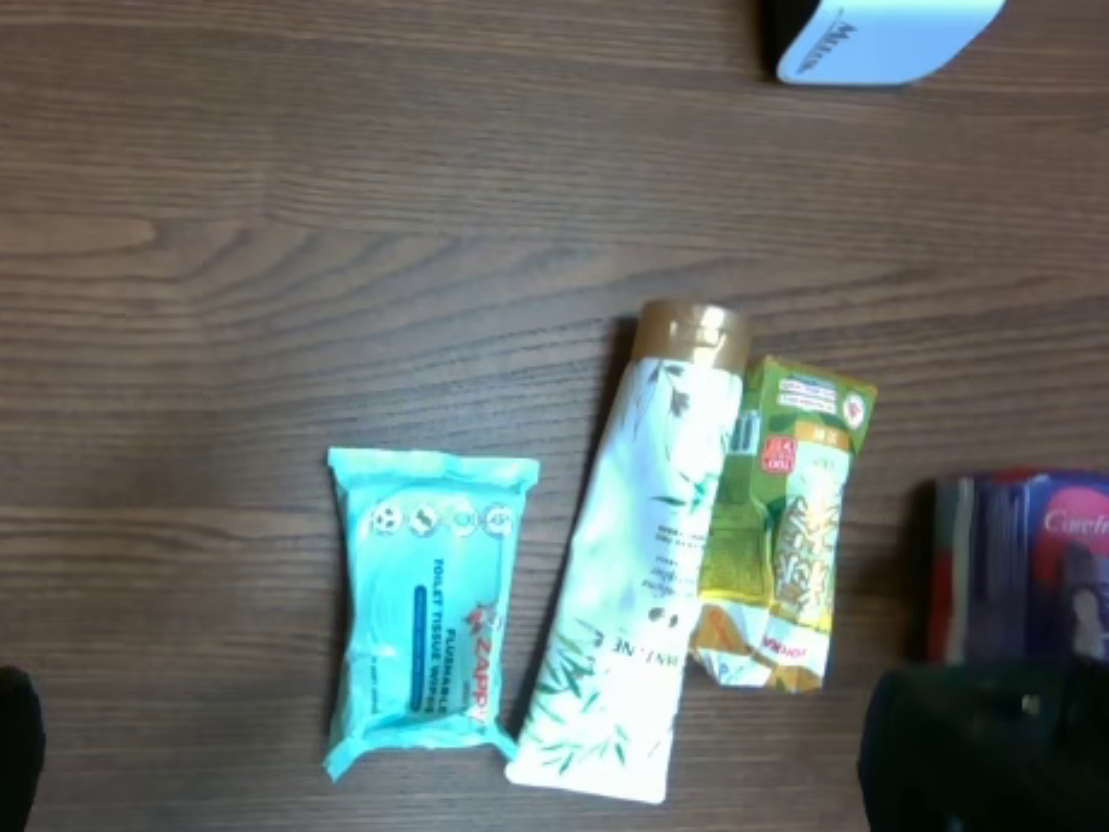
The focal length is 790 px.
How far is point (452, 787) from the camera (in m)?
0.334
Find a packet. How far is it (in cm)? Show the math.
Location: (430, 505)
Edge pixels: (431, 747), (434, 455)
Size in the image = sqrt((434 - 431)**2 + (747 - 455)**2) = 292 px
Physical size ~ 11.6 cm
Distance from the camera = focal length * physical size / size in the image = 790 * 11.6 / 292 = 31.4 cm
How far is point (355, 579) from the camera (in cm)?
31.2
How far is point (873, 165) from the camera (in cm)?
38.8
